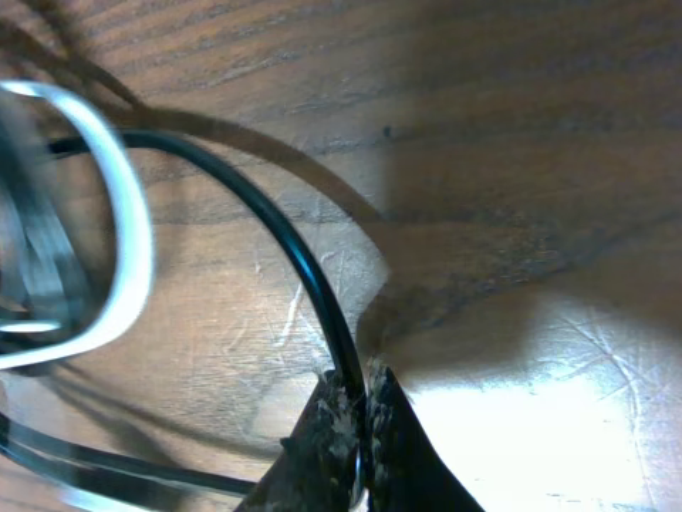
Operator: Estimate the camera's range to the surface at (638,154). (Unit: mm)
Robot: 71 mm
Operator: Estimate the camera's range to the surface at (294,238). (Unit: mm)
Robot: 96 mm
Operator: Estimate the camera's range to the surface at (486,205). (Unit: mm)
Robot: 82 mm
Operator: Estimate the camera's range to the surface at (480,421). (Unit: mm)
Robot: 97 mm
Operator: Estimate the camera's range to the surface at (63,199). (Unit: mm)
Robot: 113 mm
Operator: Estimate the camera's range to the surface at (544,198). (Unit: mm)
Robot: 78 mm
